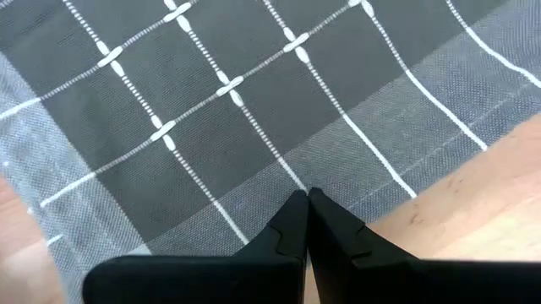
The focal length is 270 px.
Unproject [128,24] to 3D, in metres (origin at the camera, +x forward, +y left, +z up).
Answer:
(0.111, 0.060, 0.054)

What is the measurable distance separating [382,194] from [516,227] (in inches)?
2.49

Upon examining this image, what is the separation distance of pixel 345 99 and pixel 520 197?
0.088 metres

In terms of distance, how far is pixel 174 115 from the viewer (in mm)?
113

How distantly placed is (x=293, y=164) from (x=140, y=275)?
84 mm

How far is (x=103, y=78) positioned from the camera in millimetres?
112

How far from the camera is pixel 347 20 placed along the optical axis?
0.375ft

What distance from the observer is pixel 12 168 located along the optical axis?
0.110 m

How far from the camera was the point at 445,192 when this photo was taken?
0.116 meters

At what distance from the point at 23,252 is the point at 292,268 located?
5.22 inches

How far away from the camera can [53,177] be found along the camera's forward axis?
11.1 cm

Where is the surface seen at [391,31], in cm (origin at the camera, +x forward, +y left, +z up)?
(11.5, -5.0, 5.2)

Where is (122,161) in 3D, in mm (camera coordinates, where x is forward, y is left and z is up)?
(113, 63, -3)

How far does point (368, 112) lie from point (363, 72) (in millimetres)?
17

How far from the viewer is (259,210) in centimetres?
11.3

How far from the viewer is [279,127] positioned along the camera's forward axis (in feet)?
0.375

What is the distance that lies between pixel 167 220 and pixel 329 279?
71 mm

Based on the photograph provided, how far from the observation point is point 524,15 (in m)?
0.113
